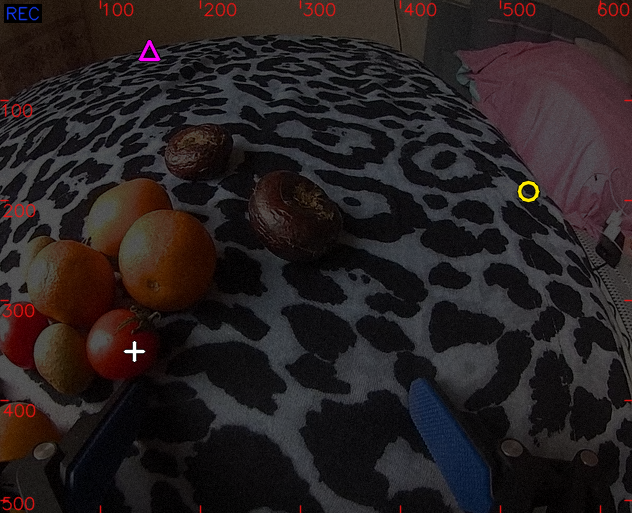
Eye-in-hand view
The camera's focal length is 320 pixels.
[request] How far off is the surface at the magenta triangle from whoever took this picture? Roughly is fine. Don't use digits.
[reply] three hundred eighty millimetres
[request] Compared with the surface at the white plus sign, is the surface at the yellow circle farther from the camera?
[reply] yes
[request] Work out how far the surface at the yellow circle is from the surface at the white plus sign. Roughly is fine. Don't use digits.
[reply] two hundred fifty-two millimetres
